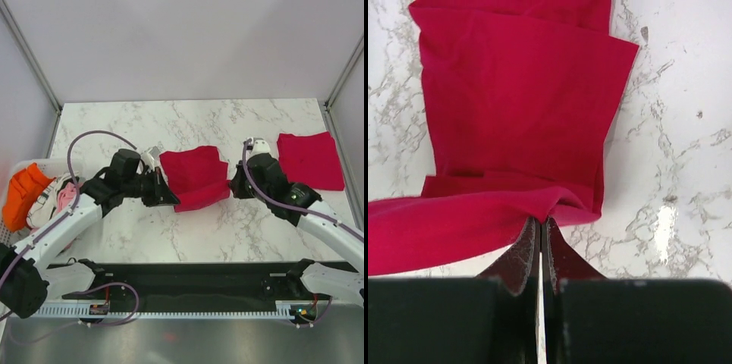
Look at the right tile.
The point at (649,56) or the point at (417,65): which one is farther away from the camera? point at (417,65)
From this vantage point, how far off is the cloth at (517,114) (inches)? 12.2
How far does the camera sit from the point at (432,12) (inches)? 12.1
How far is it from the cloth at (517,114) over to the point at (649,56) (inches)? 5.6
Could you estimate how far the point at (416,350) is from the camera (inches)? 1.2
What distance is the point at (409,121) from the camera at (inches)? 14.2
